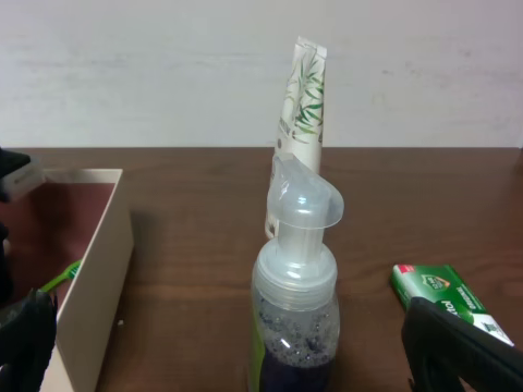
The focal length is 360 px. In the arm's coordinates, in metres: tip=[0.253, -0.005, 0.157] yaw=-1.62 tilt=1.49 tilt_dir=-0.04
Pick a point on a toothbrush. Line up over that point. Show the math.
Toothbrush: pixel (52, 283)
Going straight down, the gripper lands: below the picture
Offset right in the picture ≈ -0.170 m
Offset up in the picture ≈ 0.178 m
Picture right, in the arm's axes = (cos(yaw), sin(yaw)) = (cos(-1.62), sin(-1.62)) = (-0.049, -0.999)
Picture up, in the arm's axes = (-sin(yaw), cos(yaw)) = (0.999, -0.049)
Move = offset right * picture right + offset up * picture up = -0.170 * (-0.049, -0.999) + 0.178 * (0.999, -0.049) = (0.186, 0.161) m
Target = tip + move = (0.253, -0.005) + (0.186, 0.161) = (0.439, 0.156) m
Distance to move = sqrt(0.186^2 + 0.161^2) = 0.246 m
Lined up already (within 0.02 m)? 0.246 >= 0.02, so no
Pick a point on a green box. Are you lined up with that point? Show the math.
Green box: pixel (433, 282)
Going straight down, the gripper lands: below the picture
Offset right in the picture ≈ 0.169 m
Offset up in the picture ≈ 0.163 m
Picture right, in the arm's axes = (cos(yaw), sin(yaw)) = (cos(-1.62), sin(-1.62)) = (-0.049, -0.999)
Picture up, in the arm's axes = (-sin(yaw), cos(yaw)) = (0.999, -0.049)
Move = offset right * picture right + offset up * picture up = 0.169 * (-0.049, -0.999) + 0.163 * (0.999, -0.049) = (0.155, -0.177) m
Target = tip + move = (0.253, -0.005) + (0.155, -0.177) = (0.408, -0.182) m
Distance to move = sqrt(0.155^2 + (-0.177)^2) = 0.235 m
Lined up (within 0.02 m)? 0.235 >= 0.02, so no
